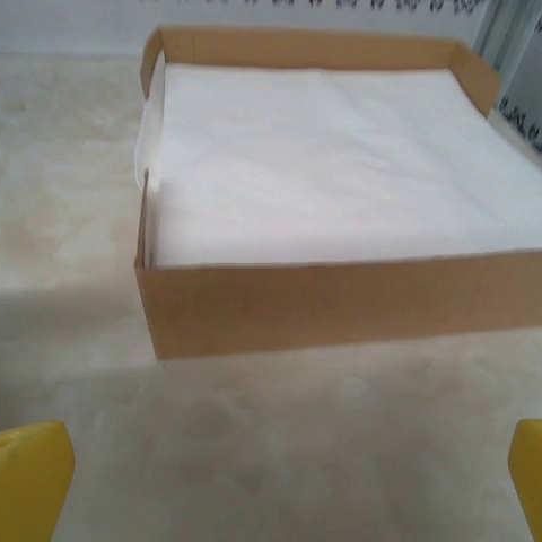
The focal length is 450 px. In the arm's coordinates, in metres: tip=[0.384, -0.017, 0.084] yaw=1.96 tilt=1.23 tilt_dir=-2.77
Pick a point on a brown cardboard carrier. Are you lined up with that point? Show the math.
Brown cardboard carrier: pixel (224, 309)
Spot straight below the gripper: (276, 538)
Gap right in the picture ~ -0.023 m
Gap up in the picture ~ 0.066 m
Picture right, in the arm's axes = (cos(yaw), sin(yaw)) = (cos(1.96), sin(1.96)) = (-0.379, 0.925)
Picture up, in the arm's axes = (-sin(yaw), cos(yaw)) = (-0.925, -0.379)
Move = gap right * picture right + gap up * picture up = -0.023 * (-0.379, 0.925) + 0.066 * (-0.925, -0.379) = (-0.052, -0.046) m
Target = tip + move = (0.384, -0.017) + (-0.052, -0.046) = (0.332, -0.063) m
Length of the move = sqrt((-0.052)**2 + (-0.046)**2) = 0.069 m
Lined up (within 0.02 m)? 0.069 >= 0.02, so no
